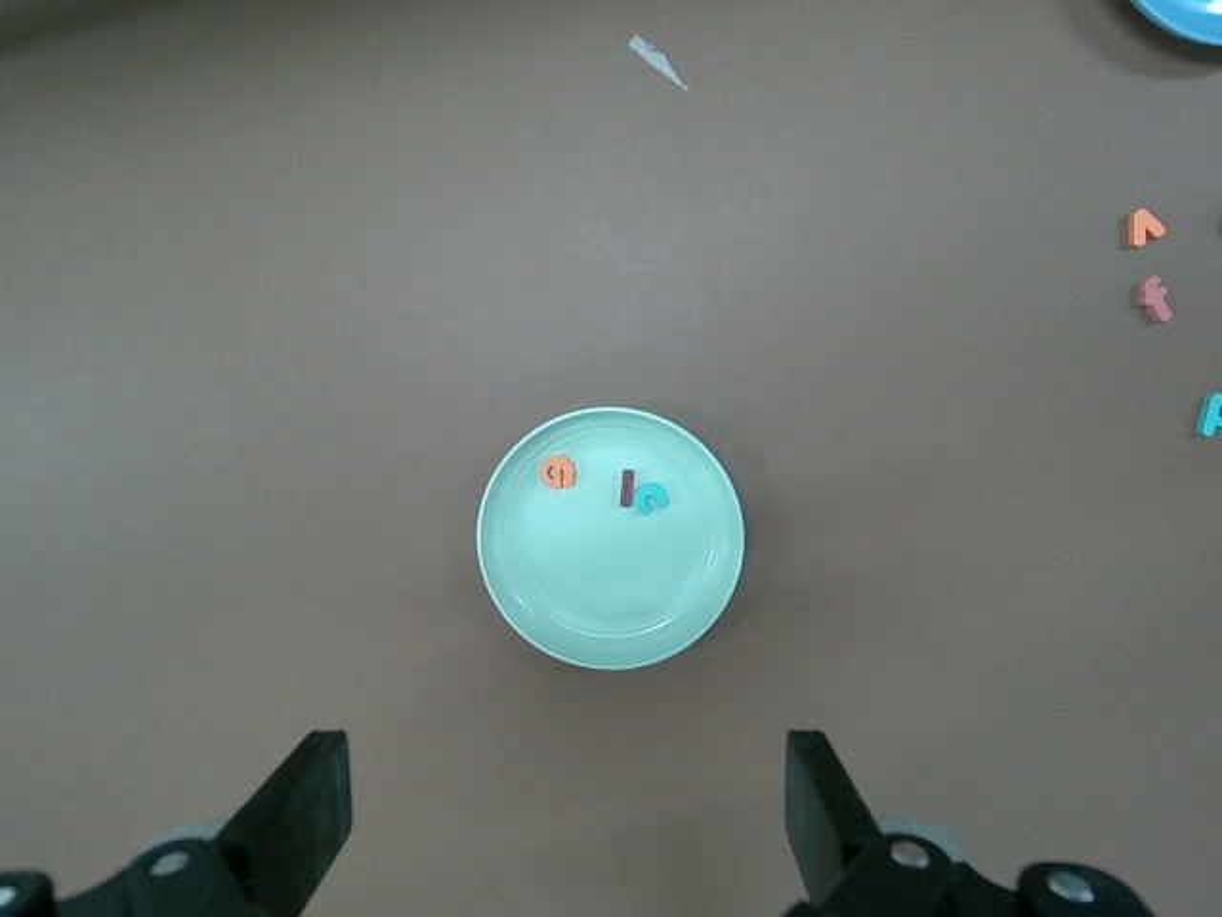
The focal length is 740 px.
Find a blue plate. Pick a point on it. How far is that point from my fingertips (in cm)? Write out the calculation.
Where the fingertips would meet: pixel (570, 746), depth ≈ 16.4 cm
Blue plate: pixel (608, 583), depth ≈ 56.7 cm
Forward = object depth - fingertip depth = 56.7 - 16.4 = 40.3 cm
Right of the fingertips ≈ 0.4 cm
Down from the fingertips ≈ 2.7 cm
Total distance = √(forward² + right² + down²) = √(40.3² + 0.4² + 2.7²) = 40.4 cm
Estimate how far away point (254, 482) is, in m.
0.574
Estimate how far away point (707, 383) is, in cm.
55.2
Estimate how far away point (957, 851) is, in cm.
59.2
